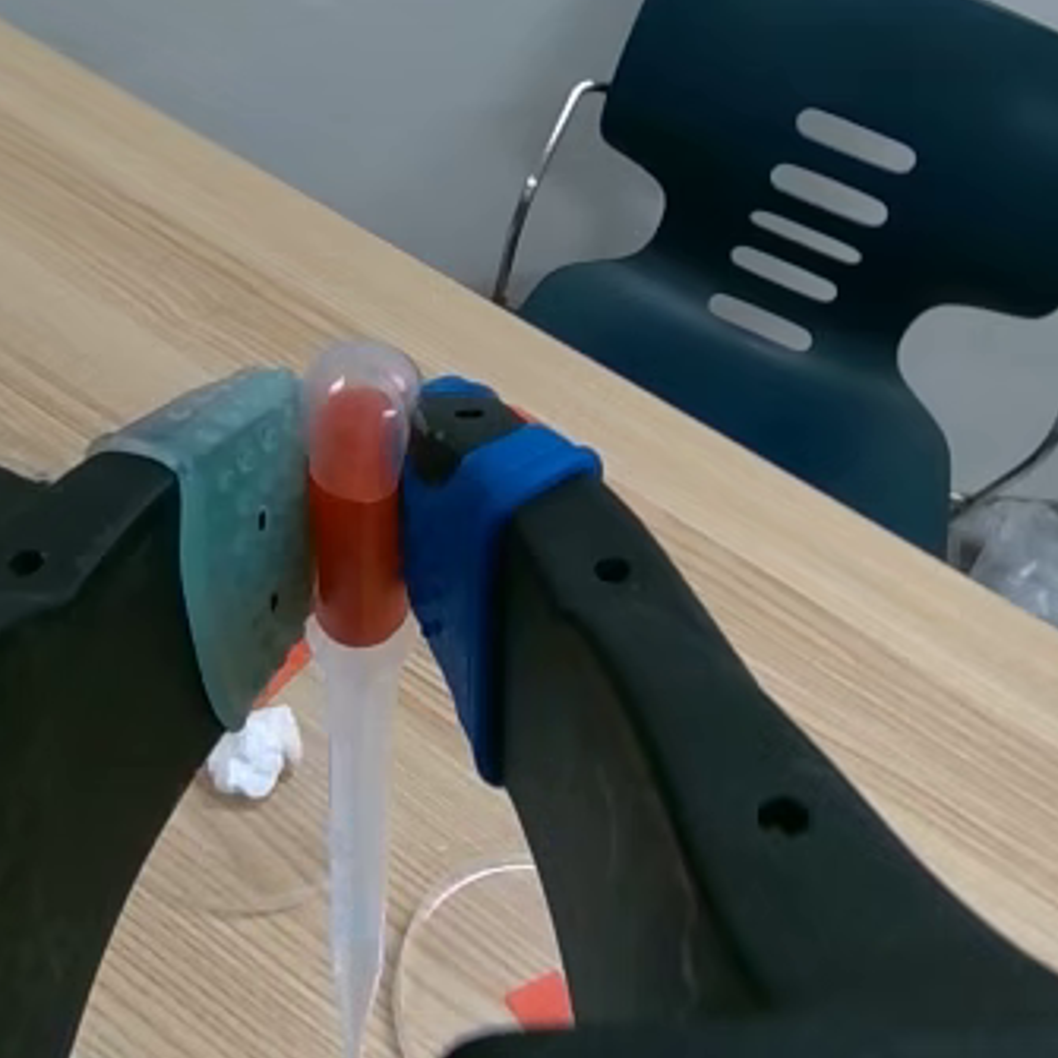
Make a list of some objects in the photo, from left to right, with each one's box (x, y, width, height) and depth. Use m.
- clear petri dish: [139, 663, 189, 256]; 0.362 m
- white crumpled paper ball: [205, 704, 98, 95]; 0.373 m

